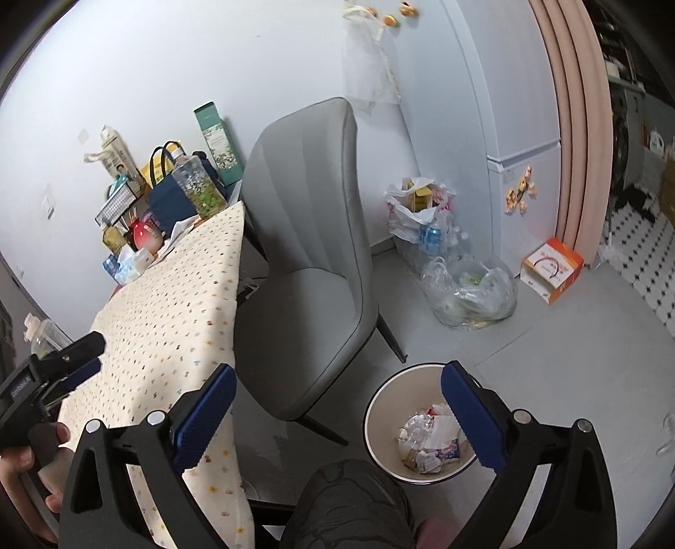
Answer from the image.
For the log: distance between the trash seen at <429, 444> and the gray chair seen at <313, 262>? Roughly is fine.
approx. 0.63 metres
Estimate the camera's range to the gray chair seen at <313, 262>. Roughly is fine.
approx. 0.81 metres
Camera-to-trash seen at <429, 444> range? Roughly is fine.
approx. 0.54 metres
